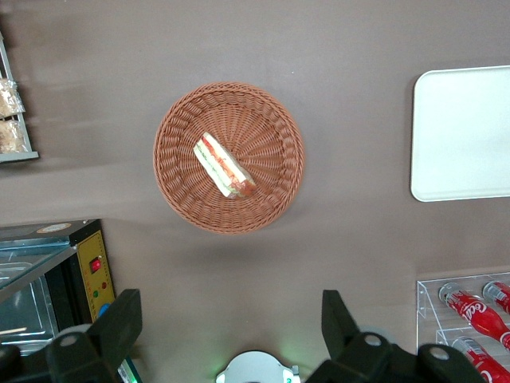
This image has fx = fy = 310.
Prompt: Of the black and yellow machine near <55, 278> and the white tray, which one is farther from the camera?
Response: The white tray, by depth.

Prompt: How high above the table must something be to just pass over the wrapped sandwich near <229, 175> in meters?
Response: It reaches 0.132 m.

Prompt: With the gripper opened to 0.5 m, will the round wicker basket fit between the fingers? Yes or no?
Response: yes

